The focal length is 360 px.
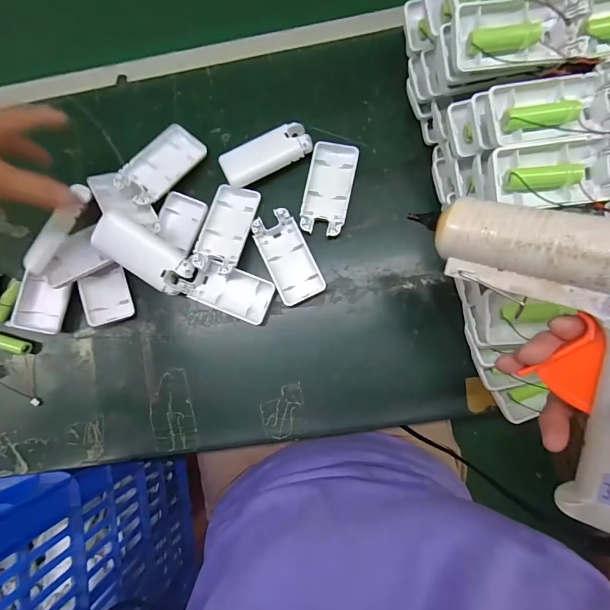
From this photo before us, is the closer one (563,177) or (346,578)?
(346,578)

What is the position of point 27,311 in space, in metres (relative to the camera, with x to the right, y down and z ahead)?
(-0.287, 0.007, 0.368)

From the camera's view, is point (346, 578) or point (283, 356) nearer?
point (346, 578)

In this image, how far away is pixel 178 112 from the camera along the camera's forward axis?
0.393m

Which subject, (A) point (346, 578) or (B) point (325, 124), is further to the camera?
(B) point (325, 124)

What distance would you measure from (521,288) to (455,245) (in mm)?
42

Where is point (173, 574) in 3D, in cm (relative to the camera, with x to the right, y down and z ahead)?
(-19.7, 40.3, 53.3)

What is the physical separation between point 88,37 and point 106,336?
0.499m

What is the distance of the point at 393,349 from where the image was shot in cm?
35.4

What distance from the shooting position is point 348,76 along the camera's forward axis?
38.2cm

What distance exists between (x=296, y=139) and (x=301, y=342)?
204 millimetres

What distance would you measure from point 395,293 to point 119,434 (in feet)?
1.034

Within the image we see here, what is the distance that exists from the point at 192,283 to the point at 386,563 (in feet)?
0.937

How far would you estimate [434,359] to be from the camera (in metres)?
0.351

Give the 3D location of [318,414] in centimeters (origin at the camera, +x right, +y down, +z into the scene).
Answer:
(1.3, 10.6, 34.6)

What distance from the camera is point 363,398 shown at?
1.136ft

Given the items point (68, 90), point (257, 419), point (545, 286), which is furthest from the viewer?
point (68, 90)

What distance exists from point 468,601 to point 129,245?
35.9cm

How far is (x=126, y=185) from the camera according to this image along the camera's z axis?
35.5cm

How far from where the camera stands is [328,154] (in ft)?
1.206

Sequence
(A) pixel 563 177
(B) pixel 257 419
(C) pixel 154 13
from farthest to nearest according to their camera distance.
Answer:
(C) pixel 154 13 > (B) pixel 257 419 > (A) pixel 563 177

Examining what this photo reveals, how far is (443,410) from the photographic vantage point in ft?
1.135

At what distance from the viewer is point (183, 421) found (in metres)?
0.361
